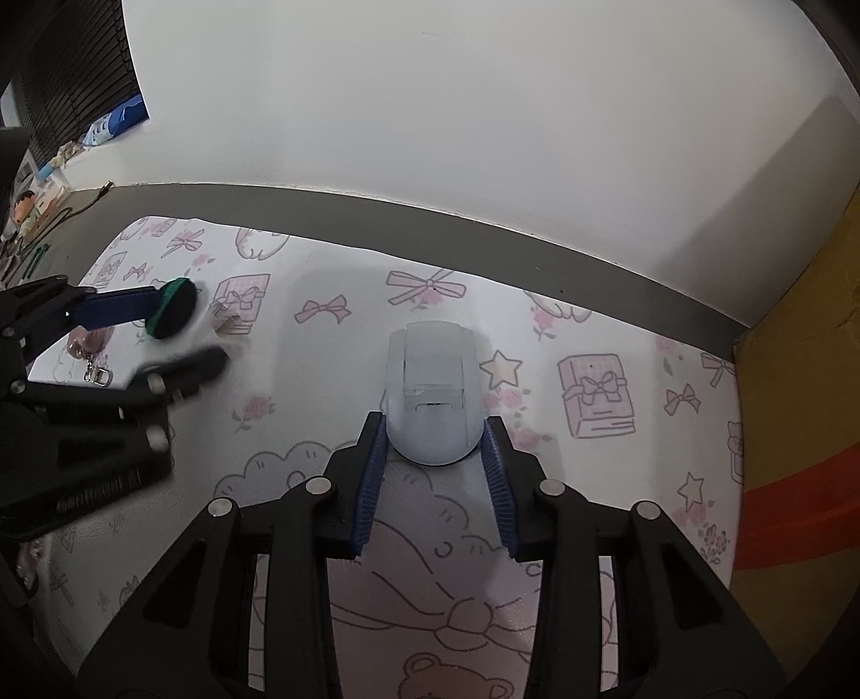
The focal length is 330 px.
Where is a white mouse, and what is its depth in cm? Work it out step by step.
Pixel: (433, 398)
Endpoints: (385, 397), (481, 390)
Apparent size = sqrt((481 - 385)^2 + (397 - 390)^2) = 96 px
Actual size ≈ 3.8 cm
Depth = focal length * actual size / apparent size = 330 * 3.8 / 96 = 13.1 cm
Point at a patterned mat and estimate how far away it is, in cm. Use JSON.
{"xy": [323, 323], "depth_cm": 15.5}
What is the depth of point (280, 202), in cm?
21.1
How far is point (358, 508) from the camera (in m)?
0.072
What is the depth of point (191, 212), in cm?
21.5
